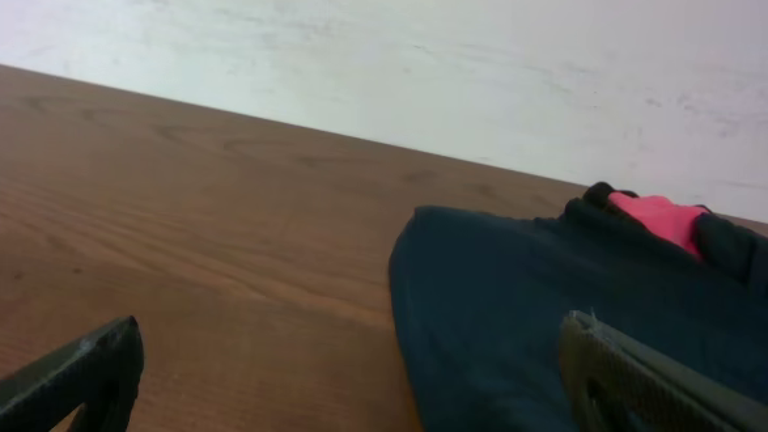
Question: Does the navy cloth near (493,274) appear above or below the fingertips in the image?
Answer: above

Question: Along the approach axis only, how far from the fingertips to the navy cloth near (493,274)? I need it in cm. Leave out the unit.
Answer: 24.1

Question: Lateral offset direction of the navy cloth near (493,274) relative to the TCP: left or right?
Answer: right

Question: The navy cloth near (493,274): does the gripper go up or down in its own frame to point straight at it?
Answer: down

